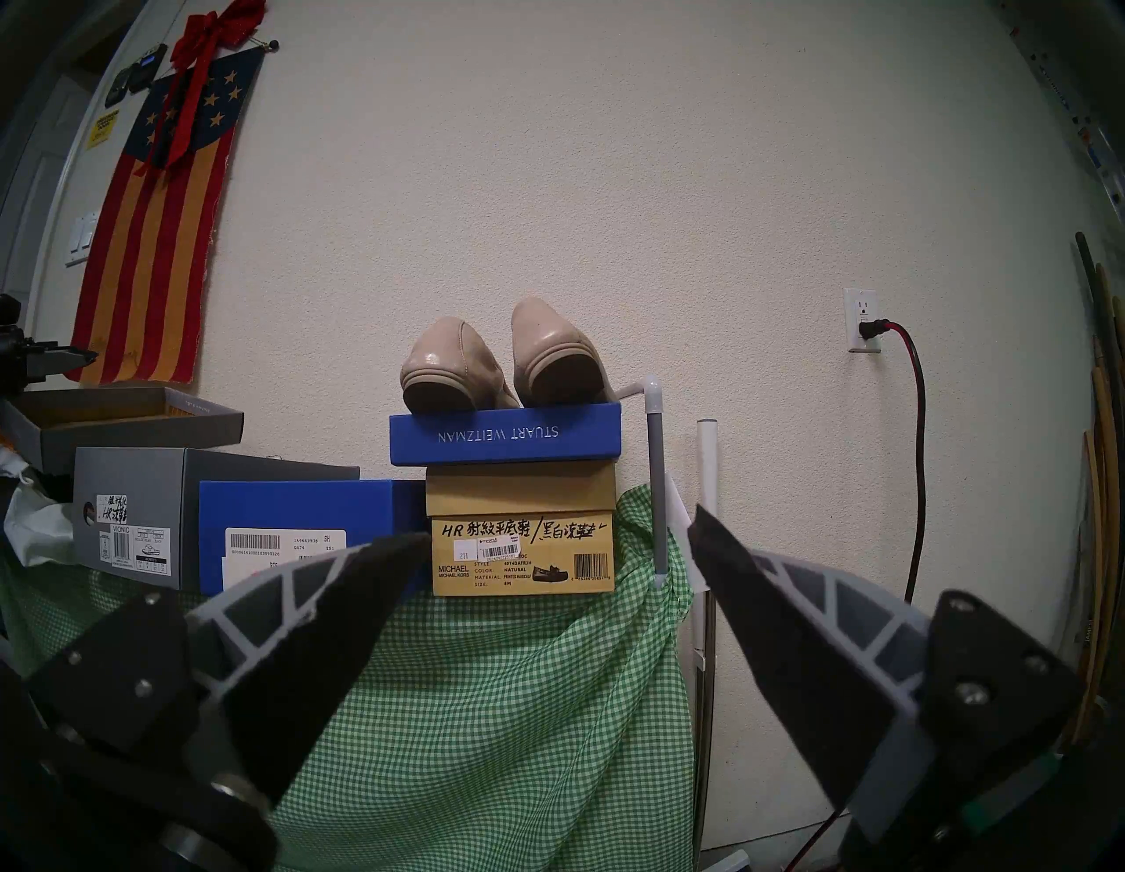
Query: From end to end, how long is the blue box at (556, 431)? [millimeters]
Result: At full length, the blue box at (556, 431) measures close to 166 millimeters.
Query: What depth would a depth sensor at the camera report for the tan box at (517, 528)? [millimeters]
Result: The range from the camera to the tan box at (517, 528) is 324 millimeters.
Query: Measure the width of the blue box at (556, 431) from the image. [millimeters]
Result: The blue box at (556, 431) has a width of 36 millimeters.
